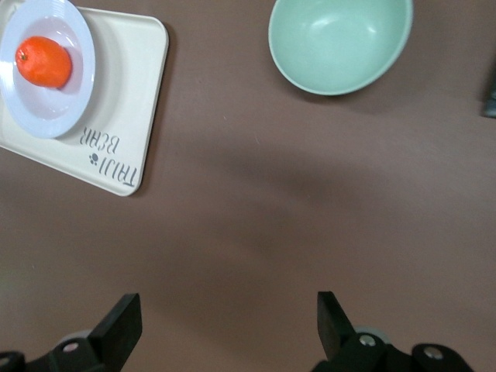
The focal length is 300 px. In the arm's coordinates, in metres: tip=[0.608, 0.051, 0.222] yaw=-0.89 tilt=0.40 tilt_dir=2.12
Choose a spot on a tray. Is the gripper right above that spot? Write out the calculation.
Tray: at (132, 93)
Spot straight below the gripper: (310, 224)
Gap right in the picture ≈ -0.270 m
Gap up in the picture ≈ 0.186 m
Picture right, in the arm's axes = (cos(yaw), sin(yaw)) = (cos(-0.89), sin(-0.89)) = (0.629, -0.777)
Picture up, in the arm's axes = (-sin(yaw), cos(yaw)) = (0.777, 0.629)
Move = gap right × picture right + gap up × picture up = -0.270 × (0.629, -0.777) + 0.186 × (0.777, 0.629) = (-0.025, 0.327) m
Goal = tip + move = (0.608, 0.051) + (-0.025, 0.327) = (0.583, 0.378) m
Length of the move = √((-0.025)² + 0.327²) = 0.328 m
Lined up (within 0.02 m)? 0.328 ≥ 0.02, so no
